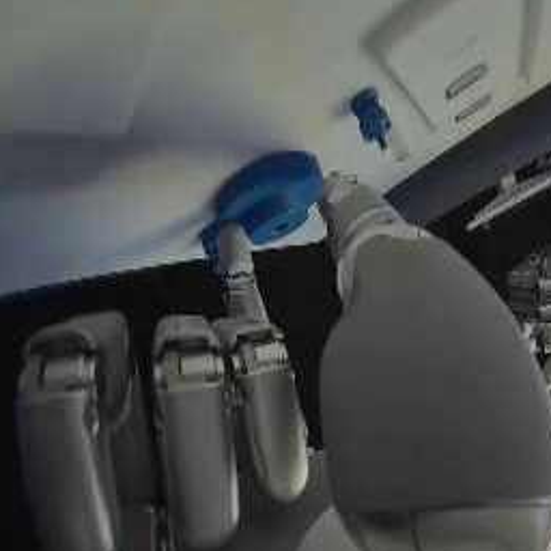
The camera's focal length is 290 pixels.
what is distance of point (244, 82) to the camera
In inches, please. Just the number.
3.4
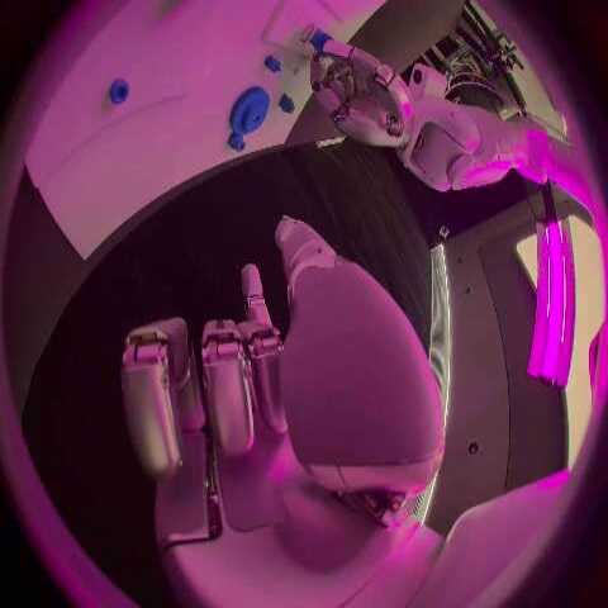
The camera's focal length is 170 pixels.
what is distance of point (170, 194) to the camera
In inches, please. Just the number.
7.1
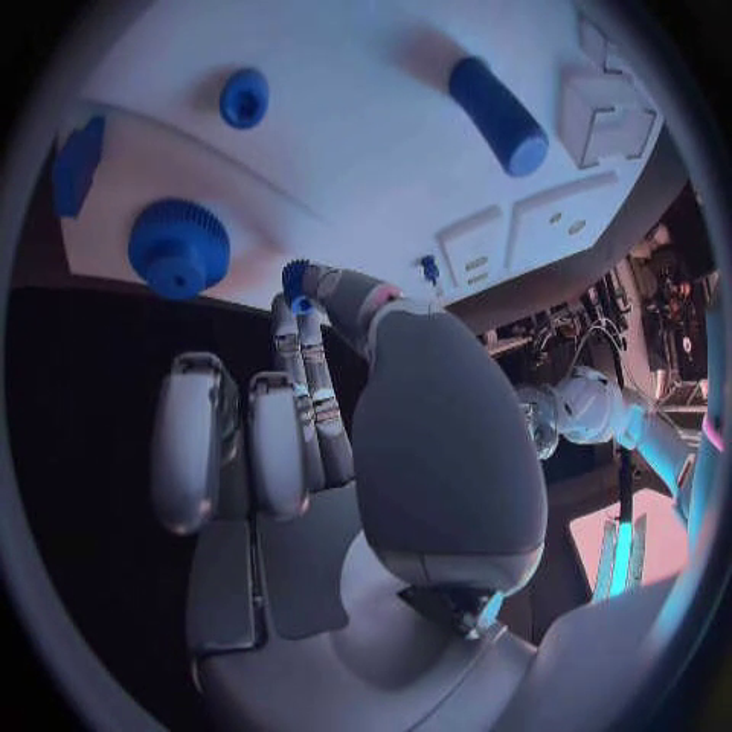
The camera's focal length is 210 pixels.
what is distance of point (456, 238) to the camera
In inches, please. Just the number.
5.4
